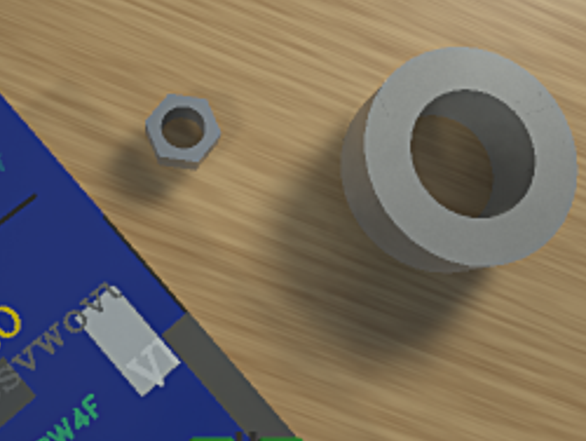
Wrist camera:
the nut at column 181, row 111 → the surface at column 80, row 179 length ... 30 mm
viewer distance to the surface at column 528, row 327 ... 163 mm
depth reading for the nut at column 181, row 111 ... 147 mm
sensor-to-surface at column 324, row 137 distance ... 159 mm
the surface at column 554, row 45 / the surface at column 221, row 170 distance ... 106 mm
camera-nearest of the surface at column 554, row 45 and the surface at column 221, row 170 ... the surface at column 221, row 170
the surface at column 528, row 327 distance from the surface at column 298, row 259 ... 64 mm
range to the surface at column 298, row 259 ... 152 mm
